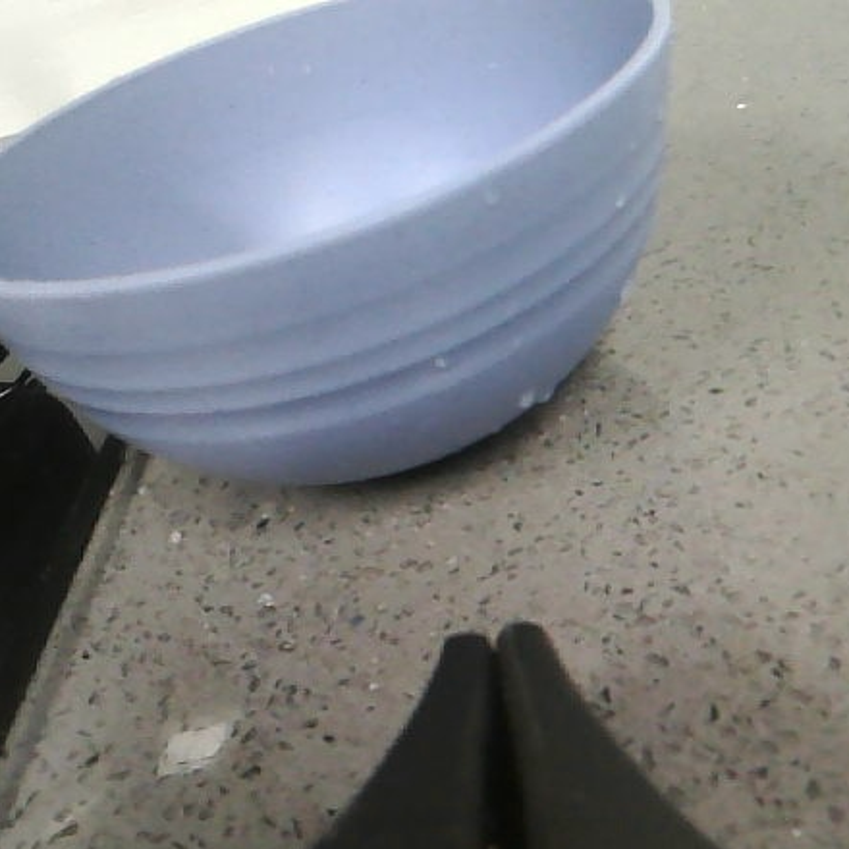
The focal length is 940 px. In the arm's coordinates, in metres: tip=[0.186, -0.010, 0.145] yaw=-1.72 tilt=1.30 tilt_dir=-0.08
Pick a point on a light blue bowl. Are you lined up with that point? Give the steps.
Light blue bowl: at (305, 251)
Spot straight below the gripper: (559, 830)
Error right in the image ≈ -0.015 m
Error up in the image ≈ 0.046 m
Image right, in the arm's axes = (cos(yaw), sin(yaw)) = (cos(-1.72), sin(-1.72)) = (-0.149, -0.989)
Image up, in the arm's axes = (-sin(yaw), cos(yaw)) = (0.989, -0.149)
Move = error right · image right + error up · image up = -0.015 · (-0.149, -0.989) + 0.046 · (0.989, -0.149) = (0.048, 0.008) m
New position = tip + move = (0.186, -0.010) + (0.048, 0.008) = (0.234, -0.002) m
Distance to move = √(0.048² + 0.008²) = 0.049 m
Lined up (within 0.02 m)? 0.049 ≥ 0.02, so no
